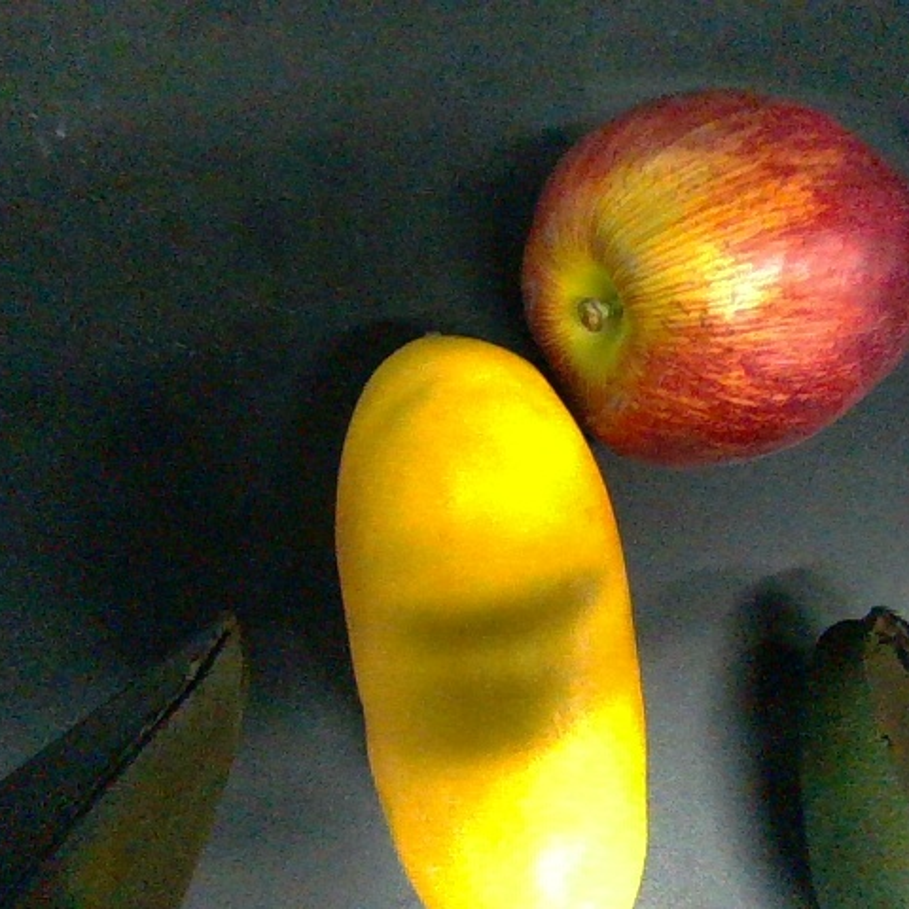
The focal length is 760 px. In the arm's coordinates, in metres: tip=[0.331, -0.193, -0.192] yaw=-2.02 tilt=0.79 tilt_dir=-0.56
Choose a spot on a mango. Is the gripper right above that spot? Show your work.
Mango: pixel (489, 627)
Spot straight below the gripper: (514, 637)
Error right in the picture ≈ -0.004 m
Error up in the picture ≈ 0.001 m
Picture right, in the arm's axes = (cos(yaw), sin(yaw)) = (cos(-2.02), sin(-2.02)) = (-0.434, -0.901)
Picture up, in the arm's axes = (-sin(yaw), cos(yaw)) = (0.901, -0.434)
Move = error right · picture right + error up · picture up = -0.004 · (-0.434, -0.901) + 0.001 · (0.901, -0.434) = (0.003, 0.003) m
Target = tip + move = (0.331, -0.193) + (0.003, 0.003) = (0.334, -0.190) m
Distance to move = √(0.003² + 0.003²) = 0.004 m
Lined up (within 0.02 m)? 0.004 < 0.02, so yes
